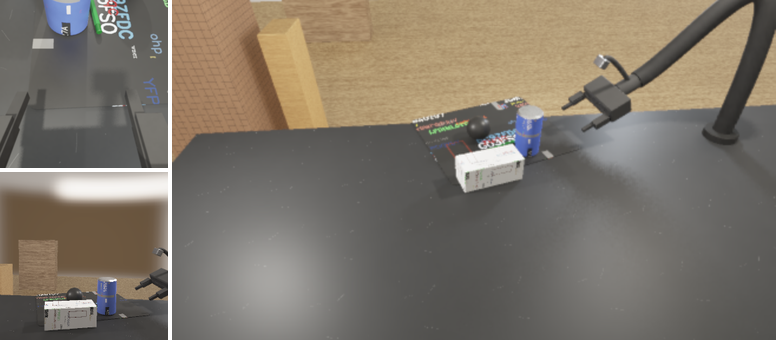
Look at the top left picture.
How close are the fingertips to the can, distance-wise, in centimetres?

About 11.4 cm.

Find the left/right offset of the pencil relative to the tips of the gripper. (Unit: centimetres)

2.4 cm right.

Could you estimate how far the pencil is from the camera, in centimetres?

About 25.8 cm.

